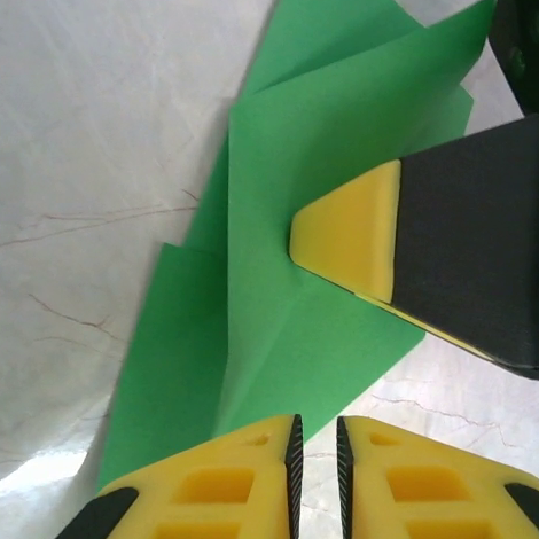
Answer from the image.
From the tips of the fingers, how far is it to the green paper sheet @ <336, 63>?
Answer:
4.3 in.
